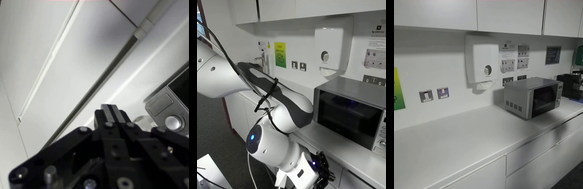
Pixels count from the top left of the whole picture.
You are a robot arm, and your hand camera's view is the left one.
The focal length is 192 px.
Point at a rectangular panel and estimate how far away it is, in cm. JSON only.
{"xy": [161, 104], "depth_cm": 45.3}
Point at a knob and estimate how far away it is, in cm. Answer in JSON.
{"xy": [173, 123], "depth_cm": 43.1}
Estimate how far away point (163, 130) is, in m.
0.124
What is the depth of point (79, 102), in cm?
51.7
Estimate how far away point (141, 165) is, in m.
0.097
